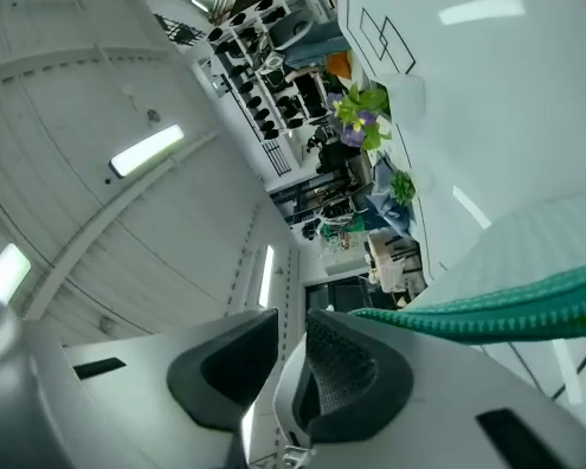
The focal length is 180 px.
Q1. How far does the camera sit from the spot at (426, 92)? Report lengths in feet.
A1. approx. 0.6 ft

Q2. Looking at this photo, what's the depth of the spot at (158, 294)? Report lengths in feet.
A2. approx. 4.8 ft

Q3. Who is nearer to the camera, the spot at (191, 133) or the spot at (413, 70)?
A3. the spot at (413, 70)

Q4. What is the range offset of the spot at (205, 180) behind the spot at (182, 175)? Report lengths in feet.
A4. approx. 1.3 ft

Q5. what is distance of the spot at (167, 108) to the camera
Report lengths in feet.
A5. approx. 6.5 ft

